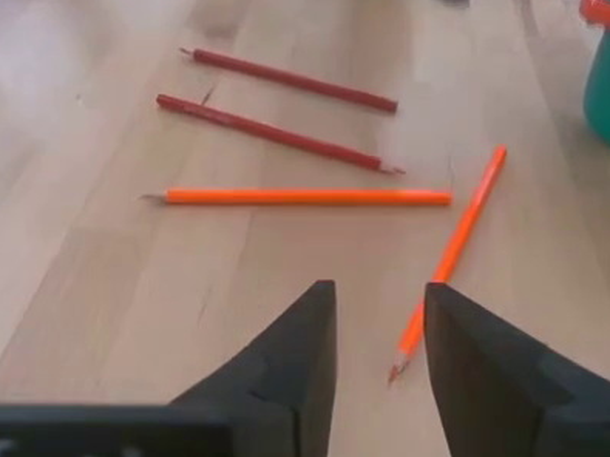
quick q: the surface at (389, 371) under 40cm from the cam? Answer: yes
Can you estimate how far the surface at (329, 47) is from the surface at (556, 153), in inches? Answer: 7.5in
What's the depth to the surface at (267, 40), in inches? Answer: 16.0in
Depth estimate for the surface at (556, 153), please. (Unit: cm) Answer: 31.3cm
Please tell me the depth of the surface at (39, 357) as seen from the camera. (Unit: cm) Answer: 22.6cm
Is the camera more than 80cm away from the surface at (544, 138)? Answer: no
